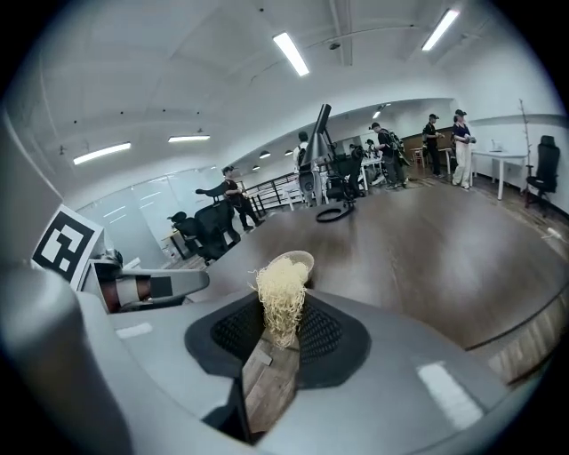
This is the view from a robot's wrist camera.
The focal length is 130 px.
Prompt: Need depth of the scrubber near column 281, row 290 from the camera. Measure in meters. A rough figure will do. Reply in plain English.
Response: The depth of the scrubber near column 281, row 290 is 0.08 m.

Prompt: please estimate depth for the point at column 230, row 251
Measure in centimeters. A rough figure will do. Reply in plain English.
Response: The camera sees the point at column 230, row 251 at a depth of 63 cm.

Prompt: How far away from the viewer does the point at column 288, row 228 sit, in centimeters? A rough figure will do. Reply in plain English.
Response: The depth of the point at column 288, row 228 is 67 cm.

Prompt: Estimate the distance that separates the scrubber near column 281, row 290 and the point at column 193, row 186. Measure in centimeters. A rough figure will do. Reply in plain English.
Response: The direct distance between the scrubber near column 281, row 290 and the point at column 193, row 186 works out to 500 cm.

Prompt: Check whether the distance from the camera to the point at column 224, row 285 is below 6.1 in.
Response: no

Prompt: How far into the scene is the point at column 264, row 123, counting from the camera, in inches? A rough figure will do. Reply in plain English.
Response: From the lens, the point at column 264, row 123 is about 133 in away.

